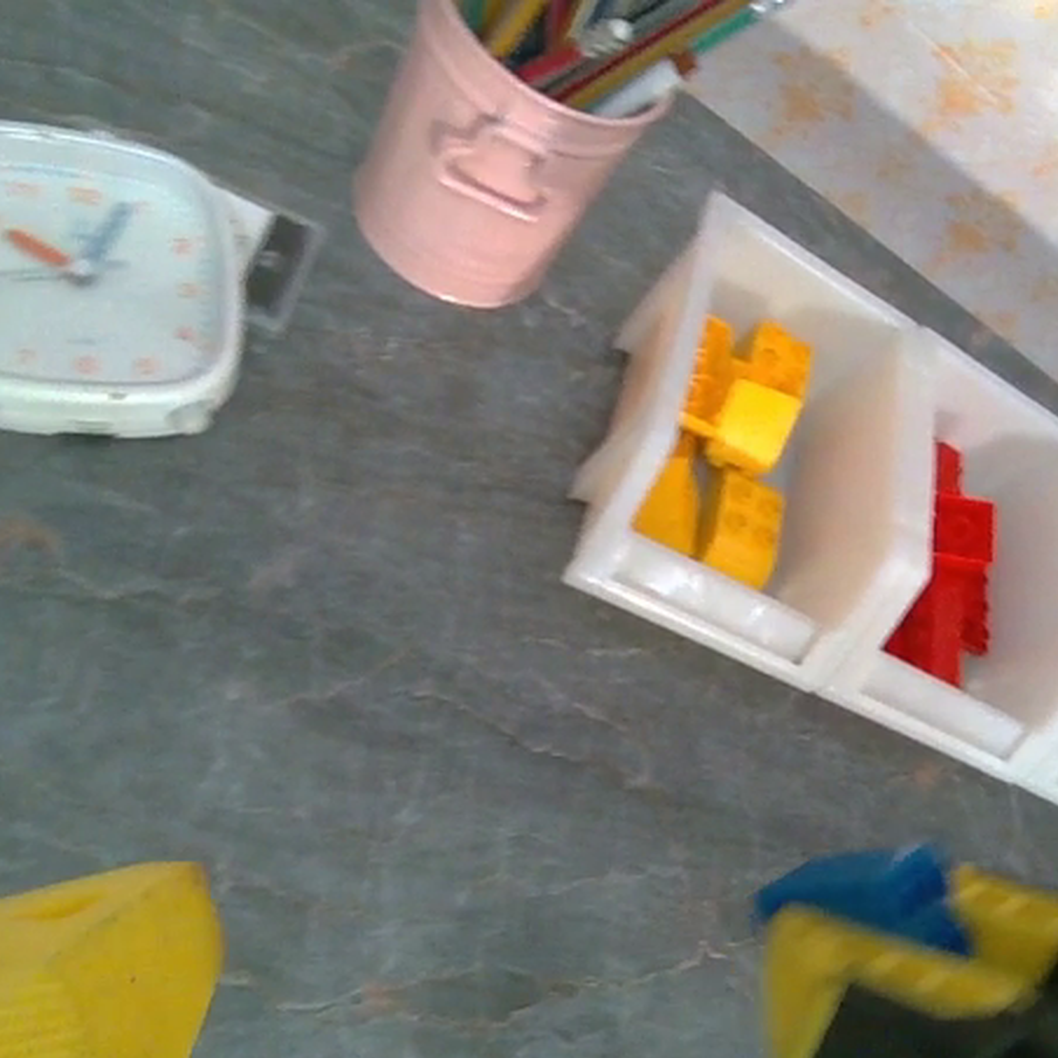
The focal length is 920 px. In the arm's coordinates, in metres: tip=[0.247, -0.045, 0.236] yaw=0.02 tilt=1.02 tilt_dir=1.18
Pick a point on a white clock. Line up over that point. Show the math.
White clock: at (76, 270)
Spot straight below the gripper: (253, 974)
Offset right in the picture ~ -0.093 m
Offset up in the picture ~ 0.197 m
Picture right, in the arm's axes = (cos(yaw), sin(yaw)) = (cos(0.02), sin(0.02)) = (1.000, 0.020)
Picture up, in the arm's axes = (-sin(yaw), cos(yaw)) = (-0.020, 1.000)
Move = offset right * picture right + offset up * picture up = -0.093 * (1.000, 0.020) + 0.197 * (-0.020, 1.000) = (-0.097, 0.195) m
Goal = tip + move = (0.247, -0.045) + (-0.097, 0.195) = (0.150, 0.150) m
Distance to move = sqrt((-0.097)**2 + 0.195**2) = 0.218 m
Already lined up (within 0.02 m)? 0.218 >= 0.02, so no
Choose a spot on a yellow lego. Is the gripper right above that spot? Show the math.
Yellow lego: at (745, 509)
Spot straight below the gripper: (253, 974)
Offset right in the picture ~ 0.172 m
Offset up in the picture ~ 0.193 m
Picture right, in the arm's axes = (cos(yaw), sin(yaw)) = (cos(0.02), sin(0.02)) = (1.000, 0.020)
Picture up, in the arm's axes = (-sin(yaw), cos(yaw)) = (-0.020, 1.000)
Move = offset right * picture right + offset up * picture up = 0.172 * (1.000, 0.020) + 0.193 * (-0.020, 1.000) = (0.168, 0.196) m
Goal = tip + move = (0.247, -0.045) + (0.168, 0.196) = (0.415, 0.151) m
Distance to move = sqrt(0.168**2 + 0.196**2) = 0.258 m
Lined up (within 0.02 m)? 0.258 >= 0.02, so no
